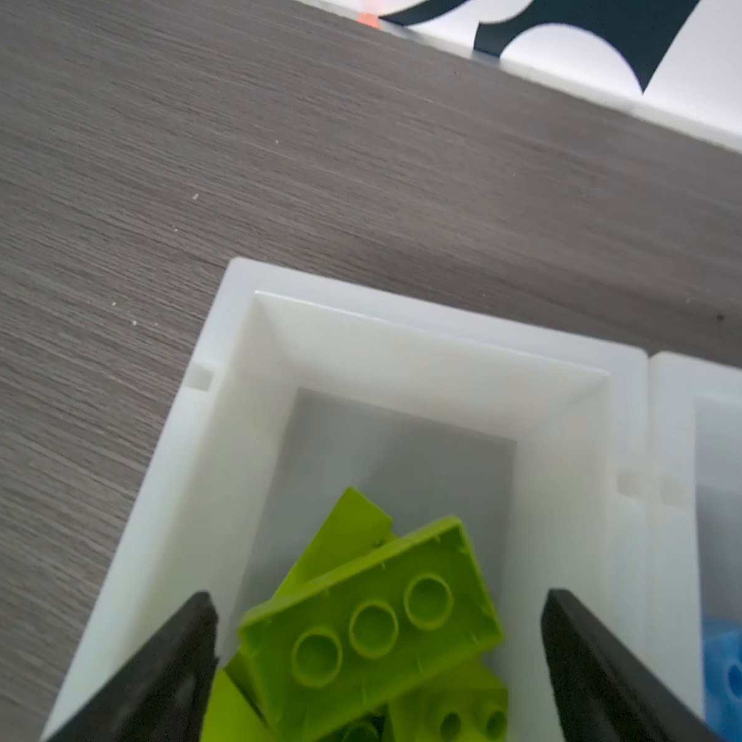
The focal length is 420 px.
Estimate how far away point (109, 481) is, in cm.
17.7
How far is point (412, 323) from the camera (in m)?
0.117
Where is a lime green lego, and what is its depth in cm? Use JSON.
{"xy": [386, 622], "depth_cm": 11.1}
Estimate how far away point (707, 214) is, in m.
0.235
